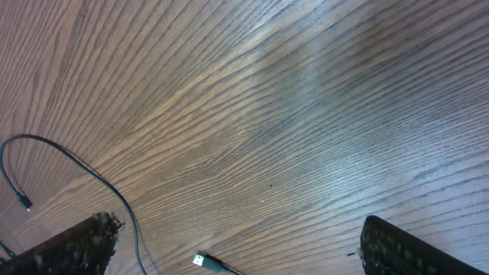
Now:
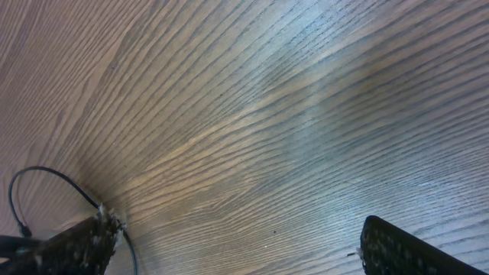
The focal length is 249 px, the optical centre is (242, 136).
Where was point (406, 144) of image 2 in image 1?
[411, 80]
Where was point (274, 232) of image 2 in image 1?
[270, 186]
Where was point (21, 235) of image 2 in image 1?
[22, 205]
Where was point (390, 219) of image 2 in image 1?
[391, 165]
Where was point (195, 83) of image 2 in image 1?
[176, 26]
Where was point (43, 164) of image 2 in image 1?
[29, 132]
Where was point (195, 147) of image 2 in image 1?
[182, 101]
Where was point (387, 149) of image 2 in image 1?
[390, 87]
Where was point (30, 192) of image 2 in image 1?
[21, 162]
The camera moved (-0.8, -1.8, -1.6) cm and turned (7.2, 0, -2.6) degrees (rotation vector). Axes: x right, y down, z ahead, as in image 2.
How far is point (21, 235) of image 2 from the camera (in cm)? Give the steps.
Match in image 1: (22, 205)
Lens distortion: small
Without the rotation = (22, 205) rotated by (-7.2, 0, 2.6) degrees = (9, 229)
Shift in x = 9 - 21 = -12 px
Pixels from centre = 9 - 242 = -233 px
Depth = (focal length * move right - pixels from centre * move ahead) / shift = (249 * (-0.8) - (-233) * (-1.6)) / (-12) = (-199.2 - 372.8) / (-12) = -572 / (-12) = 47.7 cm
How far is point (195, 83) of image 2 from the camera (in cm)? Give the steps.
Match in image 1: (176, 26)
Lens distortion: small
Without the rotation = (176, 26) rotated by (-7.2, 0, 2.6) degrees = (183, 59)
Shift in y = 59 - 83 = -24 px
Pixels from centre = 59 - 136 = -77 px
Depth = (focal length * move down - pixels from centre * move ahead) / shift = (249 * (-1.8) - (-77) * (-1.6)) / (-24) = (-448.2 - 123.2) / (-24) = -571.4 / (-24) = 23.8 cm
